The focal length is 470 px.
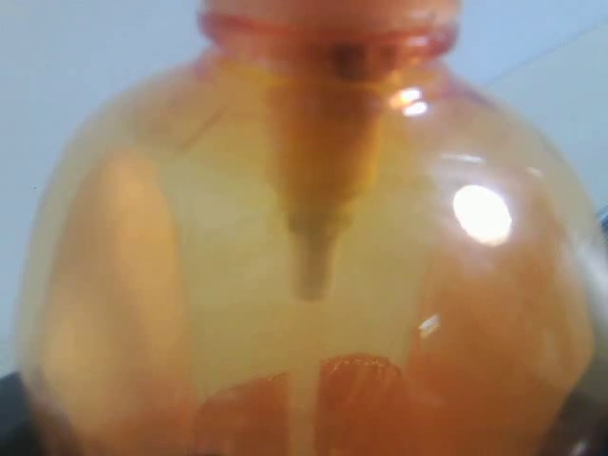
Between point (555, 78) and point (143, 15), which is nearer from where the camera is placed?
point (143, 15)

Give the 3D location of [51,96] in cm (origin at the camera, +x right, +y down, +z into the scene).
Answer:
(-18.1, -8.0, 34.2)

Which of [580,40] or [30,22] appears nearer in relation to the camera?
[30,22]

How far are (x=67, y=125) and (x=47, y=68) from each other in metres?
0.04

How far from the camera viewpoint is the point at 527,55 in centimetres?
43.7

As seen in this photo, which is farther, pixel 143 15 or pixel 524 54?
pixel 524 54

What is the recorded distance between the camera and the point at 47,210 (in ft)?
1.25

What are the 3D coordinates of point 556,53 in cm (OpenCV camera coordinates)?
(23.8, -14.4, 44.3)

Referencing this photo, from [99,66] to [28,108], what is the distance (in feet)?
0.20

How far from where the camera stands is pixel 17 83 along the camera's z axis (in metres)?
0.33

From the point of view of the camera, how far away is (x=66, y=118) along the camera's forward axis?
0.35 m

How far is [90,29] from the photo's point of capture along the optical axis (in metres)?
0.32

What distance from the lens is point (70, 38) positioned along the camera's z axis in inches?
12.74

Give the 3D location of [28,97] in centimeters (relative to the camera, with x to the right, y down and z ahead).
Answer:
(-19.5, -7.8, 33.7)

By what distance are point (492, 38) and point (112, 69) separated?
0.32 m

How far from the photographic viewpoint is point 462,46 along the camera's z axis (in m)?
0.41

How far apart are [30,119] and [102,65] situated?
2.64 inches

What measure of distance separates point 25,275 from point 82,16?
0.755 feet

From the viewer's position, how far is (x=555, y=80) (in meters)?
0.42

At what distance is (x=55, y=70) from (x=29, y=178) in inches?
3.62

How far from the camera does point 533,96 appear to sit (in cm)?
41.3
